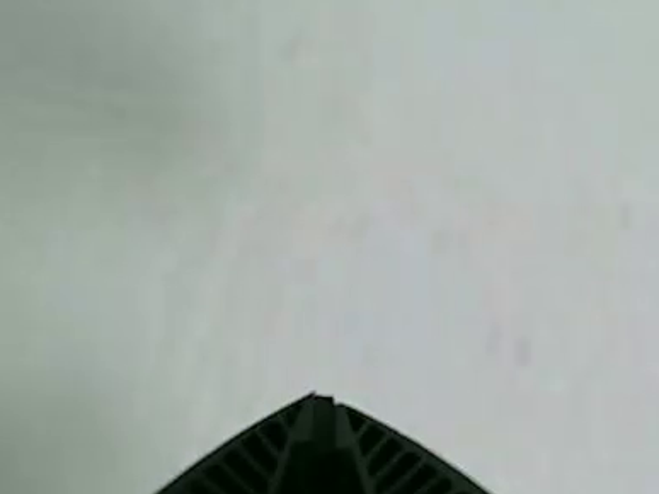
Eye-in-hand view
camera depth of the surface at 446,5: 0.20 meters.
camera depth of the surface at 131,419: 0.21 meters.
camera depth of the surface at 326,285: 0.20 meters.
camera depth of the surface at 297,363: 0.21 meters.
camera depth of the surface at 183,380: 0.21 meters.
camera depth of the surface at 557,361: 0.20 meters.
